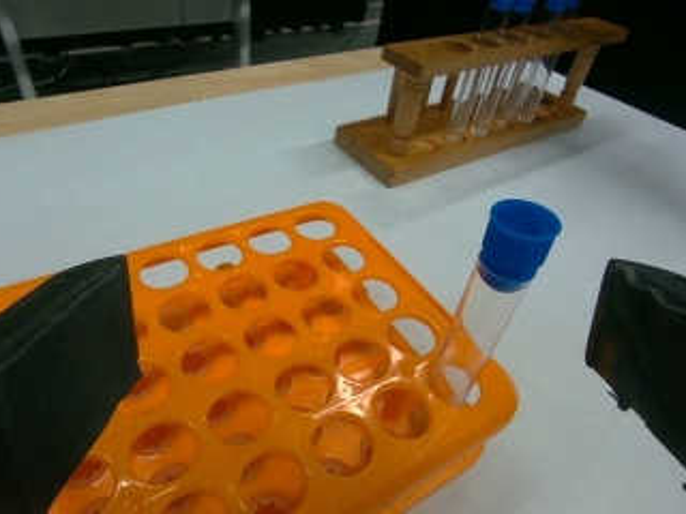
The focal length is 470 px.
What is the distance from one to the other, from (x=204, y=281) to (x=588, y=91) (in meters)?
0.506

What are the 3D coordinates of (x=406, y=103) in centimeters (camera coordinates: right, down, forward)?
(4.0, -9.9, 30.5)

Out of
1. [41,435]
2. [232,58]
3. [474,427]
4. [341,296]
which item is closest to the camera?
[41,435]

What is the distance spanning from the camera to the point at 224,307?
0.543 ft

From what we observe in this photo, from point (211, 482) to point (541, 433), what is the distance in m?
0.145

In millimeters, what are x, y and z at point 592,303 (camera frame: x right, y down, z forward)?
(140, 26, 269)

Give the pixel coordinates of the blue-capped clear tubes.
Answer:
(496,290)

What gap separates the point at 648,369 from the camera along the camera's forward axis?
7.4 centimetres

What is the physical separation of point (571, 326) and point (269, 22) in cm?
240.0

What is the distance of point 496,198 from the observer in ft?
1.097

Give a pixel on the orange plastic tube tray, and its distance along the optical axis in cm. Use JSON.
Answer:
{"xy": [292, 354], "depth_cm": 15.5}

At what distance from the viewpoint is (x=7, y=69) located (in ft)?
5.527

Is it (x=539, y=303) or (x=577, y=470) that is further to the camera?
(x=539, y=303)

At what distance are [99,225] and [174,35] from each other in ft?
6.976

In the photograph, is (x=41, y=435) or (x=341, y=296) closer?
(x=41, y=435)

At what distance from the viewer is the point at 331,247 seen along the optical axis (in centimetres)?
20.0

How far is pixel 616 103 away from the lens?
0.500 meters

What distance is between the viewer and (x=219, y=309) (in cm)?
16.4

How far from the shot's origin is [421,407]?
0.149m
